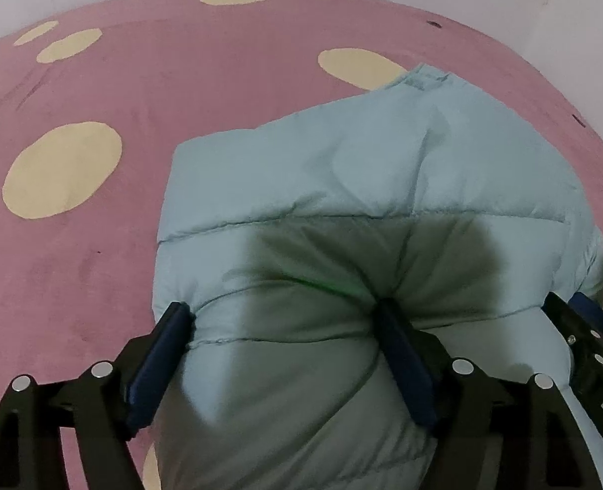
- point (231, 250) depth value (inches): 4
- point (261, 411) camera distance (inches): 3
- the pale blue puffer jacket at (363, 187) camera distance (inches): 4
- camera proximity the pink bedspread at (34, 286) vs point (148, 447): point (148, 447)
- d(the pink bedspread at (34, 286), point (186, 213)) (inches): 4
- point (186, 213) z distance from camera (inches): 4
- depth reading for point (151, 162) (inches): 6
